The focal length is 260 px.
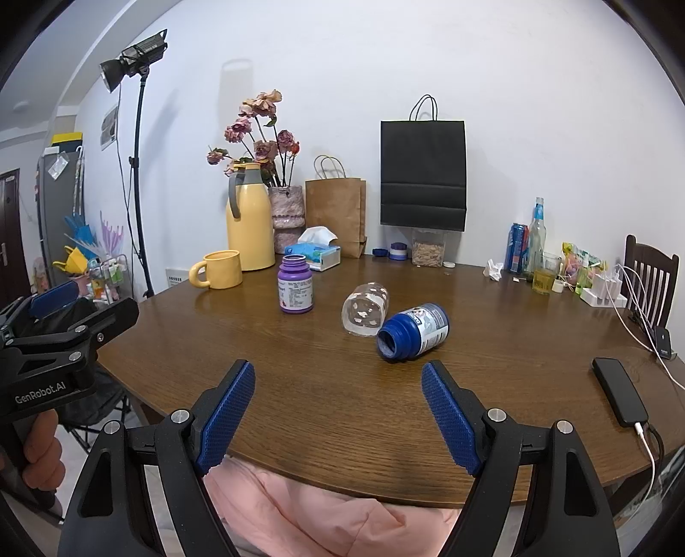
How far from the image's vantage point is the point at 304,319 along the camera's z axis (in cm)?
45.6

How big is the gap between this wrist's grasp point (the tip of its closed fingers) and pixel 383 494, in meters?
0.14

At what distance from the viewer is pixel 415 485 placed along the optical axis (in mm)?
171

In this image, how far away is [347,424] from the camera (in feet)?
0.80

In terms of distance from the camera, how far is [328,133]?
2.646 ft

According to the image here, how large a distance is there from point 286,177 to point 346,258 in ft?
1.29

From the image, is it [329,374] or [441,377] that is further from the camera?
[329,374]

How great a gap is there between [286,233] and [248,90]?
66.7 centimetres

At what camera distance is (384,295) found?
0.41 metres

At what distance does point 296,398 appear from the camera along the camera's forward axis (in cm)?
27.8

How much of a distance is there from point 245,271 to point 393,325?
0.52 meters

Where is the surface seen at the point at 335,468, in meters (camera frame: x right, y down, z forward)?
(-0.002, 0.156, 0.193)

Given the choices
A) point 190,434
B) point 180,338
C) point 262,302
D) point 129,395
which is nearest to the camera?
point 190,434

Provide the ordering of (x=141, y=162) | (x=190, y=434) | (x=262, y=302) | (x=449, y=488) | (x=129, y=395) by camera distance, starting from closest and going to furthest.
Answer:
1. (x=190, y=434)
2. (x=449, y=488)
3. (x=129, y=395)
4. (x=262, y=302)
5. (x=141, y=162)

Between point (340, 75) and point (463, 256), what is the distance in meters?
0.78

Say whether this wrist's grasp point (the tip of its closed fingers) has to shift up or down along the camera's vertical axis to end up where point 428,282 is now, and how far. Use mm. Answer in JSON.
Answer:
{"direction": "up", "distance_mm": 57}

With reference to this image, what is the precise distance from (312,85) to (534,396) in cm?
107.2

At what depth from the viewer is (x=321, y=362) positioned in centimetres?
34.2

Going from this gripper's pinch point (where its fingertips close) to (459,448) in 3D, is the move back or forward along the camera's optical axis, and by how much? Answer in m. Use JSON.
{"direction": "back", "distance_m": 0.058}

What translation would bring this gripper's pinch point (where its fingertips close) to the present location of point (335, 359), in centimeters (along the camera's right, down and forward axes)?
(-0.6, 5.7, 21.9)

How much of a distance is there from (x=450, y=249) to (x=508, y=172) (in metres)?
0.34

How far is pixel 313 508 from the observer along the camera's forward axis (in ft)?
0.56

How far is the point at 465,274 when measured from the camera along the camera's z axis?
709mm

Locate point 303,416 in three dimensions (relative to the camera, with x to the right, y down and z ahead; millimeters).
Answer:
(-37, 132, 253)

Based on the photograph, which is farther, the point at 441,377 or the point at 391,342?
the point at 391,342

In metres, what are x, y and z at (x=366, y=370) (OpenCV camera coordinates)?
(0.036, 0.103, 0.328)

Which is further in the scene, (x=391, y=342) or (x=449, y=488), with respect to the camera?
(x=391, y=342)
